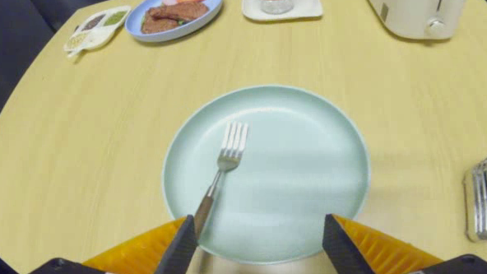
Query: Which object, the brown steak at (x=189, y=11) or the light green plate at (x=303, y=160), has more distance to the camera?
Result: brown steak
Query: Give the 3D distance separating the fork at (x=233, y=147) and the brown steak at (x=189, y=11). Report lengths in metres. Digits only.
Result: 0.315
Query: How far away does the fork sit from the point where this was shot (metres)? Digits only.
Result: 0.279
